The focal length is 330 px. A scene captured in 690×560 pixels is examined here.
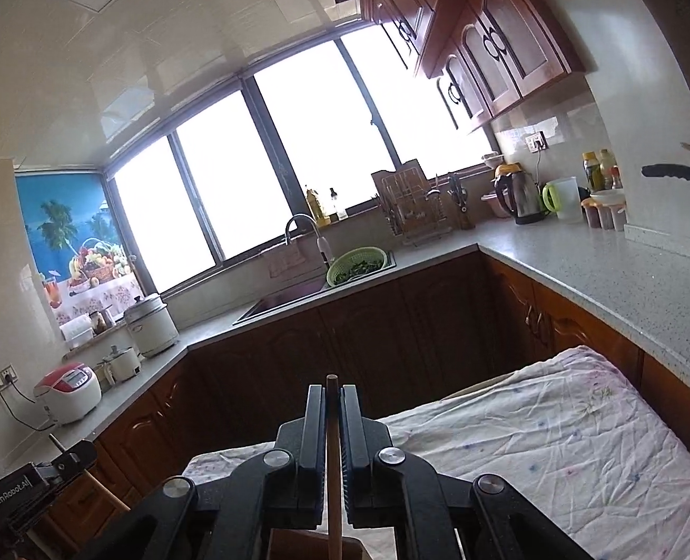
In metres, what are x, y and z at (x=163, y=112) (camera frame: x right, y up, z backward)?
(-1.265, 1.234, -1.830)

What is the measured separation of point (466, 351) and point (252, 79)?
2.072m

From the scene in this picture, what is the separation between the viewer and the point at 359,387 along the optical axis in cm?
139.7

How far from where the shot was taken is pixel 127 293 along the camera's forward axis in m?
1.956

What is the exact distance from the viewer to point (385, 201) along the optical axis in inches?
62.98

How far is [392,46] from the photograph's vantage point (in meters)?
1.502

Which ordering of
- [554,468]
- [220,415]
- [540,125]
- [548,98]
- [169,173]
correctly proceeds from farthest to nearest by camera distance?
1. [169,173]
2. [220,415]
3. [540,125]
4. [548,98]
5. [554,468]

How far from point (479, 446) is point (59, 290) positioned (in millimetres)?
2113

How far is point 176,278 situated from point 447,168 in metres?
2.025

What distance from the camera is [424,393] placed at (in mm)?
1372

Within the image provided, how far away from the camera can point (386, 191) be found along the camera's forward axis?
5.227 feet

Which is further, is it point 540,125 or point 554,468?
point 540,125

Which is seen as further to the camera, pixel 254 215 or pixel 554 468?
pixel 254 215

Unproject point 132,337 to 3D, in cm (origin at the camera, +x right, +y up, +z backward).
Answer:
(-117.5, -29.6, -149.9)

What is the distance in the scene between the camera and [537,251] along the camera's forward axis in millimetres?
831

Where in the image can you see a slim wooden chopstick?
(333,481)

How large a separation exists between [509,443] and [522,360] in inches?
31.62

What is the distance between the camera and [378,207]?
1752mm
